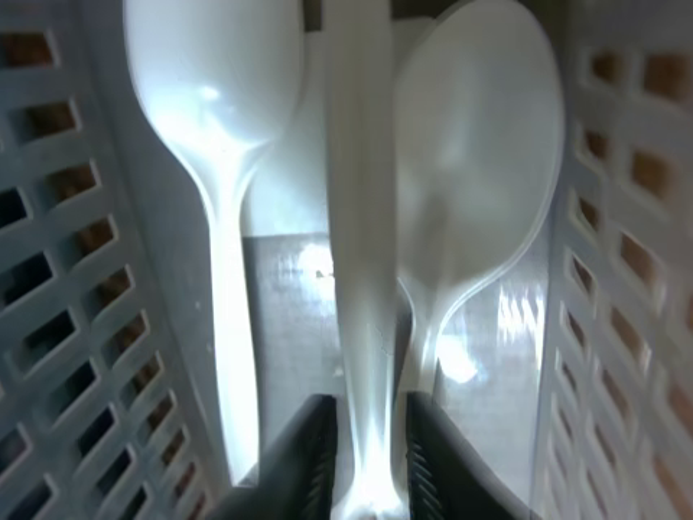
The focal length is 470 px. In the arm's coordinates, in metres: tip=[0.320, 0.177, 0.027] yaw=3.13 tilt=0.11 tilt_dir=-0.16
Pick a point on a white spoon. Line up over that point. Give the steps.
White spoon: at (214, 49)
Where the gripper would land: (363, 413)
Gap right in the image ≈ -0.036 m
Gap up in the image ≈ 0.071 m
Image right, in the arm's axes = (cos(yaw), sin(yaw)) = (cos(3.13), sin(3.13)) = (-1.000, 0.012)
Image up, in the arm's axes = (-sin(yaw), cos(yaw)) = (-0.012, -1.000)
Move = gap right × image right + gap up × image up = -0.036 × (-1.000, 0.012) + 0.071 × (-0.012, -1.000) = (0.035, -0.071) m
New position = tip + move = (0.320, 0.177) + (0.035, -0.071) = (0.355, 0.106) m
Length of the move = √(0.035² + (-0.071)²) = 0.079 m
Lined up before the move (within 0.02 m)? 0.079 ≥ 0.02, so no
